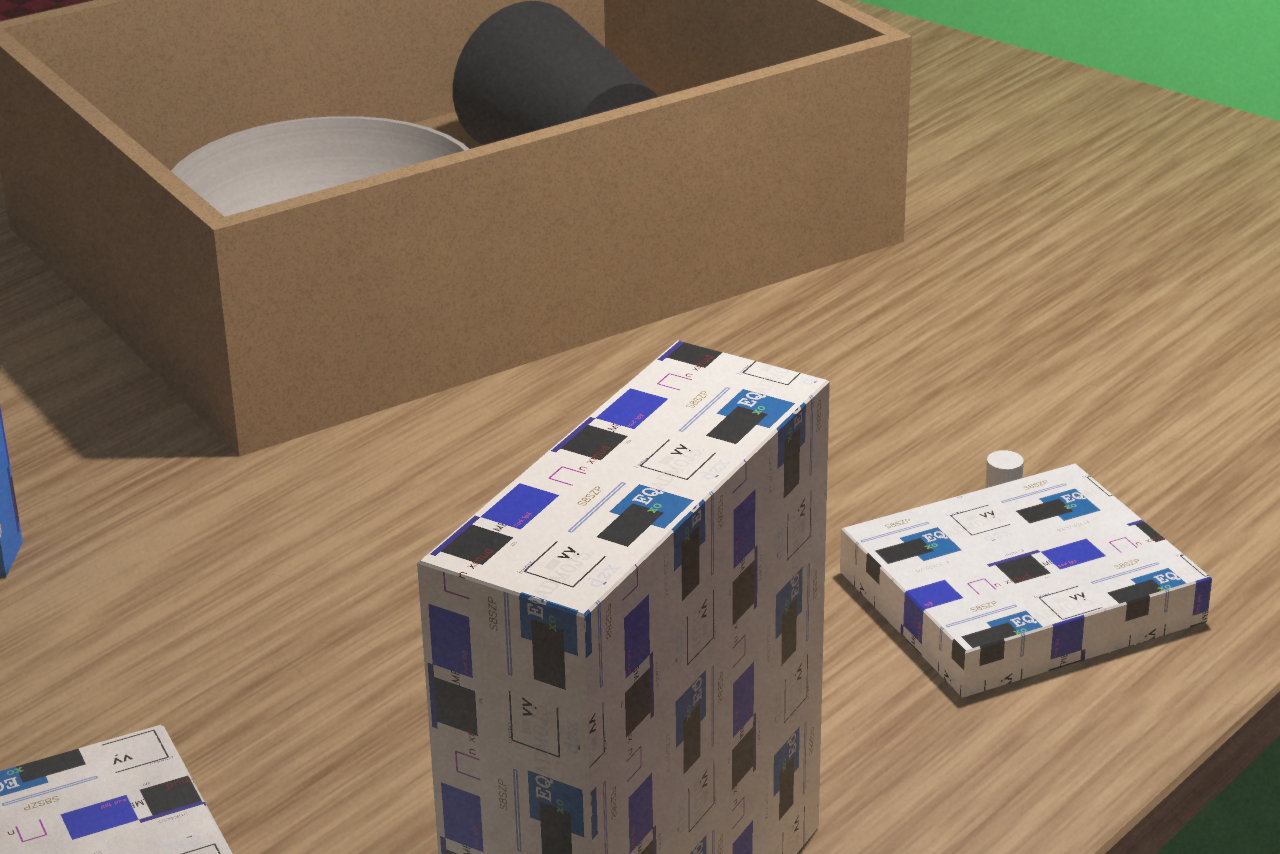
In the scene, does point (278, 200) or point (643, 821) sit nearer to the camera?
point (643, 821)

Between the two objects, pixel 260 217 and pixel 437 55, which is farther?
pixel 437 55

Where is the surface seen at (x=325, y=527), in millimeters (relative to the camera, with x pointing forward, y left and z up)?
(1164, 143, -46)

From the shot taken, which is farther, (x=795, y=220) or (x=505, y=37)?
(x=505, y=37)

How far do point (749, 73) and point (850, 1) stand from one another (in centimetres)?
43.1

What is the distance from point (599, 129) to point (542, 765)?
52.2 centimetres

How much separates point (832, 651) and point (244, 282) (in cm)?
32.5

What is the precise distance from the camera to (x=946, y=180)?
57.83 inches

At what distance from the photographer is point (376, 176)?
120.4 cm

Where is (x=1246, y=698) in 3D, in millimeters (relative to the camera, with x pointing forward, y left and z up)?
(1042, -247, -111)

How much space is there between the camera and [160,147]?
145.6 cm

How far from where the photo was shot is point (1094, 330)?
4.304 feet

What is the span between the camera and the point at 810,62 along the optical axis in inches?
51.71

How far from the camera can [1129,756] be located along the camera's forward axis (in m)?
1.011

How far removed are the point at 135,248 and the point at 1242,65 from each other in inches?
26.82

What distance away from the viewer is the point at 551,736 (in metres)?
0.788

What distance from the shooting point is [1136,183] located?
146.1 cm

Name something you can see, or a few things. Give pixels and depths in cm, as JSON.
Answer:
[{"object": "cup", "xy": [536, 74], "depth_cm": 141.6}]
